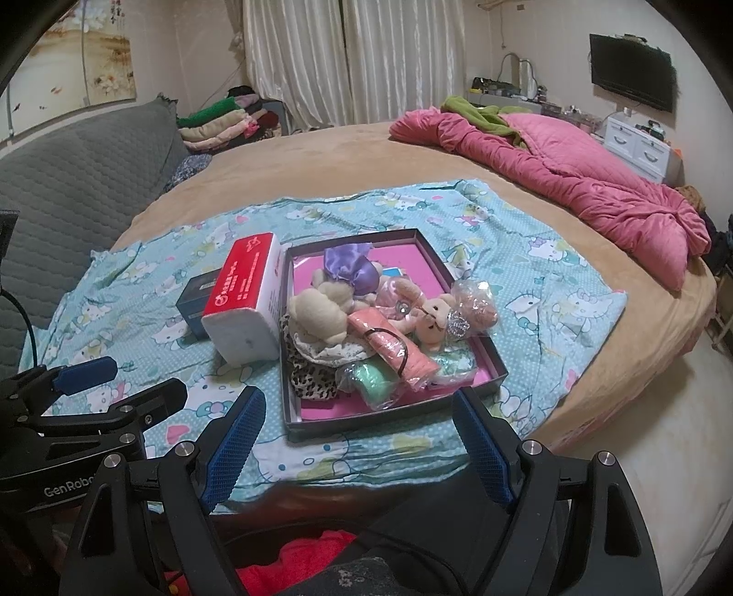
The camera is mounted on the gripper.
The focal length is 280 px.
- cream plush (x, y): (321, 317)
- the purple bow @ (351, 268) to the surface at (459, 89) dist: 3374 millimeters.
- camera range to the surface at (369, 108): 2317 millimeters.
